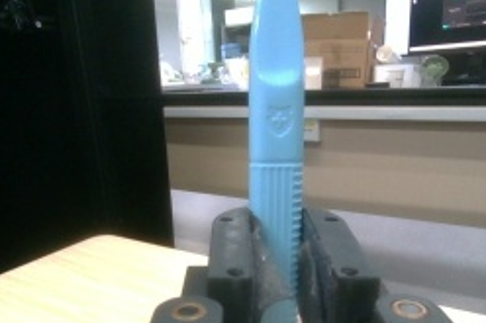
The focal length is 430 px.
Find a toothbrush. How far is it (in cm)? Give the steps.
Pixel: (273, 143)
Opposite edges: (253, 215), (300, 215)
Apparent size = 300 - 253 = 47 px
Actual size ≈ 1.0 cm
Depth = focal length × actual size / apparent size = 430 × 1.0 / 47 = 9.1 cm
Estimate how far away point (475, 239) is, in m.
1.747
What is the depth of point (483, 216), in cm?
118.0
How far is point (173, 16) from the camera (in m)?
3.174
